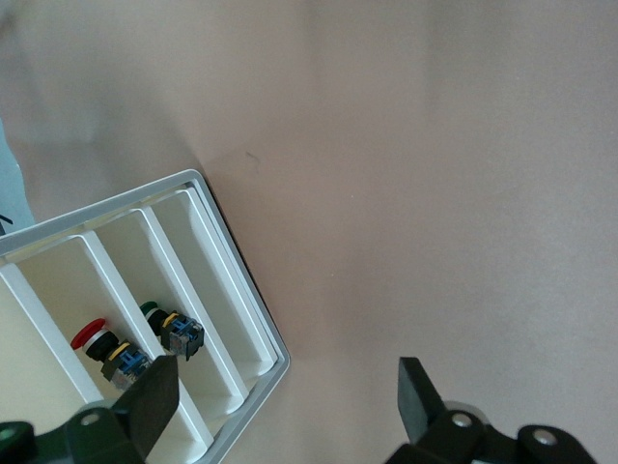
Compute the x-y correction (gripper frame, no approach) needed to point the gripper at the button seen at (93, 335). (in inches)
left 8.1 inches and down 2.1 inches
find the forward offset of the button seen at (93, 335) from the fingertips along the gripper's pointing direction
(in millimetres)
199 millimetres
